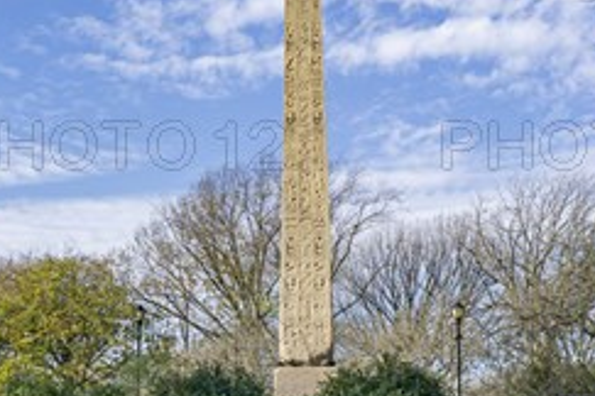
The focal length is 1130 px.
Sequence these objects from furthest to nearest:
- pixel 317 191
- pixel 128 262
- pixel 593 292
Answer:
pixel 128 262, pixel 593 292, pixel 317 191

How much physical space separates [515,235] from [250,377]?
1534 cm

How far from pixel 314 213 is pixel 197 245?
16.6 m

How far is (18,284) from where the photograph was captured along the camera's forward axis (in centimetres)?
3793

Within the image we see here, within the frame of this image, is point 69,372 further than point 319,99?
Yes

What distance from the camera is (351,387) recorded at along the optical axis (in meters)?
24.3

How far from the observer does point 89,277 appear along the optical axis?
3843 centimetres

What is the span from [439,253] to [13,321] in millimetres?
15200

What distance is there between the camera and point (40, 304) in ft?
122

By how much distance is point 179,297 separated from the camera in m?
38.3

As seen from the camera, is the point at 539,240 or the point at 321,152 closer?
the point at 321,152

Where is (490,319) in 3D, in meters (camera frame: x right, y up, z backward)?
(6.04, -3.83, -36.40)

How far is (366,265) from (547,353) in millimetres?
13343

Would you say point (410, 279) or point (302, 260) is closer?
point (302, 260)

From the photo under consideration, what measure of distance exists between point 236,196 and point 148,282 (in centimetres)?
435

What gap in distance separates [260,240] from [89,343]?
675cm

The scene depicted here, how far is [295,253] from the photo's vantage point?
867 inches

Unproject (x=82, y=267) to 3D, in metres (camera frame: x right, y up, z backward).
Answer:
(-7.45, -2.42, -38.69)

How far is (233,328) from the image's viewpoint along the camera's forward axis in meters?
36.8

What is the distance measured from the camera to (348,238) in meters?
39.1

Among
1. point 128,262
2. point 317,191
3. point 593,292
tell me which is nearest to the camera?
point 317,191

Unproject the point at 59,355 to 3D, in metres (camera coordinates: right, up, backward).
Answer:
(-8.12, -5.41, -38.15)

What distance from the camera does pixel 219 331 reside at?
3734 centimetres
